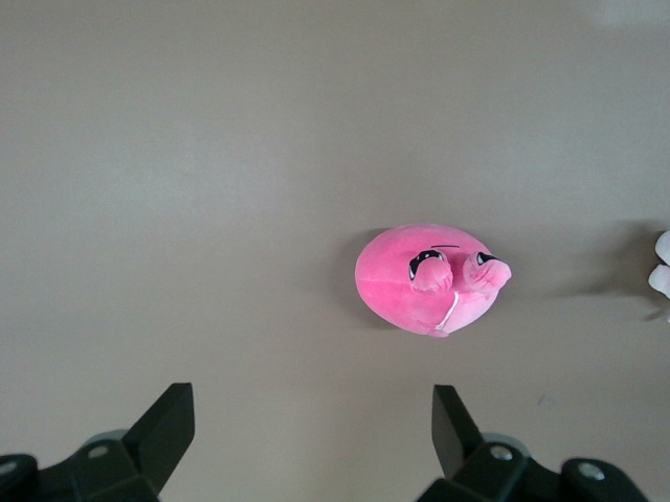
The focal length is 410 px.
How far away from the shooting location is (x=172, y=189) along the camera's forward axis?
610mm

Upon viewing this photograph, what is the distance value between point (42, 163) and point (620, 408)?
3.231 feet

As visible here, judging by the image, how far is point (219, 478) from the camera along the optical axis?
2.182 ft

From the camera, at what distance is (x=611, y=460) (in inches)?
26.19

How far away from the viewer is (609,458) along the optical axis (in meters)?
0.665

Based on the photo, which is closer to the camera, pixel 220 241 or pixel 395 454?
pixel 220 241

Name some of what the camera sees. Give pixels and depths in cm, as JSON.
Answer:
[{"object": "pink toy", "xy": [428, 278], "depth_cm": 43.0}]

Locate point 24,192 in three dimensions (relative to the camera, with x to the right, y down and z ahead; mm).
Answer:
(-475, -95, 609)

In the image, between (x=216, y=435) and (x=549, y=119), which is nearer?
(x=549, y=119)

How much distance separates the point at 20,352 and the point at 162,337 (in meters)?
0.228

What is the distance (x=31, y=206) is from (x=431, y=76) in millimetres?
632

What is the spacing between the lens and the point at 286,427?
65.5 centimetres

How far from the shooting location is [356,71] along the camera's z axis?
59.2 centimetres

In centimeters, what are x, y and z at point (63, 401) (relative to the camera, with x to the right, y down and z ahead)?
(-44.3, 23.5, 64.7)

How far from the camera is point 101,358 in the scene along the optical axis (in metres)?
0.640

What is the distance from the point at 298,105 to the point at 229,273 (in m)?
0.274

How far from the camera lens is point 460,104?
0.599 metres
